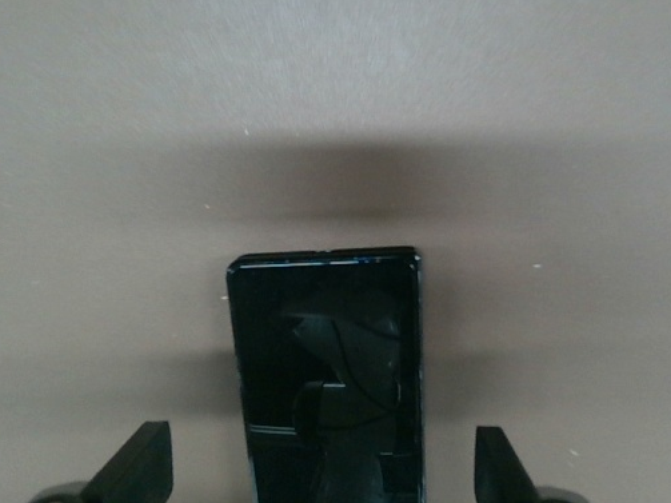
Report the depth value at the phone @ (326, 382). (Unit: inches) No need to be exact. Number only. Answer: 8
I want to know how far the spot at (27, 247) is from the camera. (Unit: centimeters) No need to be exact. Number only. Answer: 20
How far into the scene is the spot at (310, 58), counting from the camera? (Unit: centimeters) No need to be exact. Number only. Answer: 17
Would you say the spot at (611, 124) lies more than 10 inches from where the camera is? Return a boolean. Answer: False
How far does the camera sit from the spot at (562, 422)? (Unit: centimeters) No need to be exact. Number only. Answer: 21
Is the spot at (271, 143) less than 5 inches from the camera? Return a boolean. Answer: False
